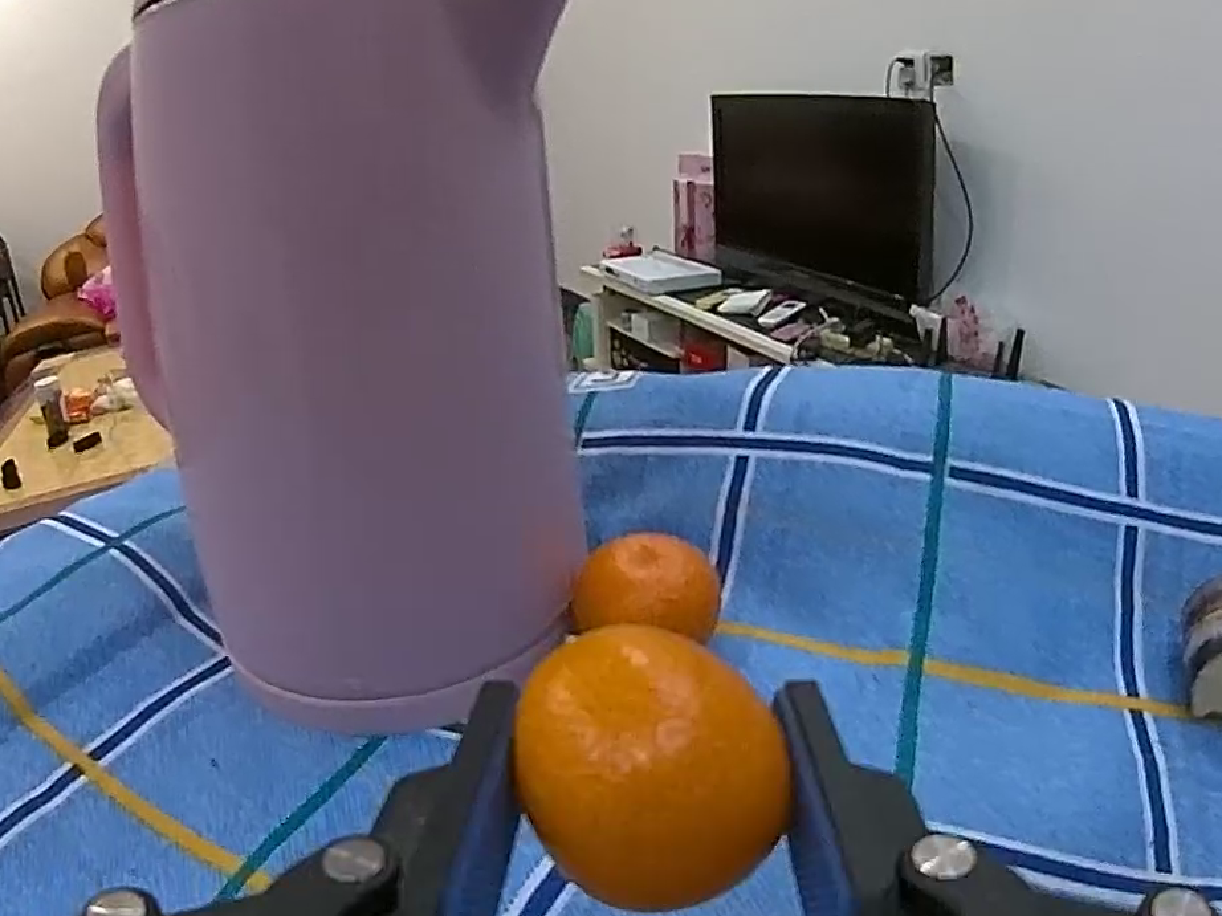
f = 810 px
**Question:** Could you tell me whether the orange at (652, 764) would fit into a gap 7 cm wide? Reply YES or NO.
**Answer:** YES.

**Question:** Please compare the tall lilac canister and the orange at (652, 764) and say which is nearer to the camera.
**Answer:** Looks like the orange.

